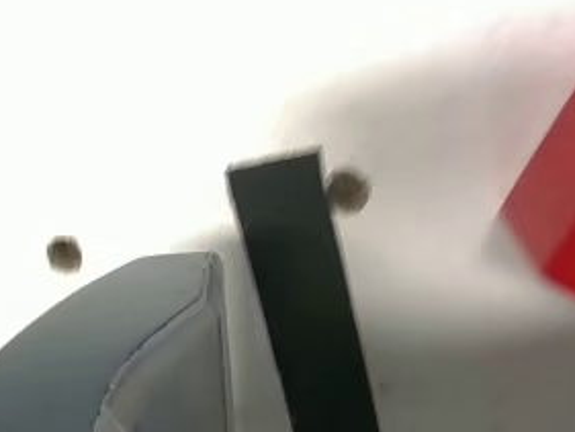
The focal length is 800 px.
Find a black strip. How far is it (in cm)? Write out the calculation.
Pixel: (281, 205)
Opposite edges: (280, 382), (362, 364)
Apparent size = sqrt((362 - 280)^2 + (382 - 364)^2) = 84 px
True size ≈ 1.9 cm
Depth = focal length * true size / apparent size = 800 * 1.9 / 84 = 18.1 cm
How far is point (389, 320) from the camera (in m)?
0.174
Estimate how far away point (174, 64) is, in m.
0.160
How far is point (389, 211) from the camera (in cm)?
16.4
